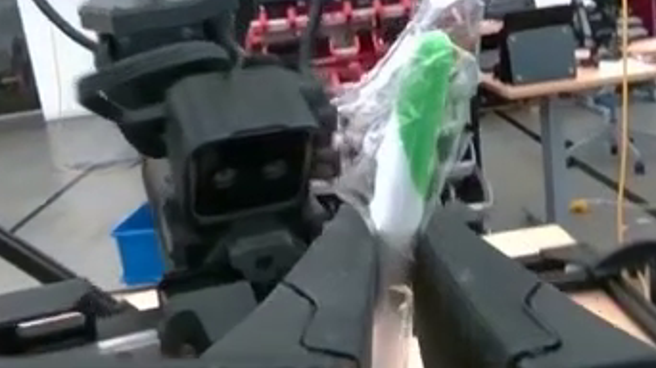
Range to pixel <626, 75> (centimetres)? 208.9 cm
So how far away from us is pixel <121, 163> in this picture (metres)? 4.643 m
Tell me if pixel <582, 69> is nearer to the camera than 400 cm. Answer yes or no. Yes
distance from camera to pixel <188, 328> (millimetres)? 207 mm
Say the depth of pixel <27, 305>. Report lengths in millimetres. 206 mm
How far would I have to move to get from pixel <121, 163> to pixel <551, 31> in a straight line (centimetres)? 343.6 cm
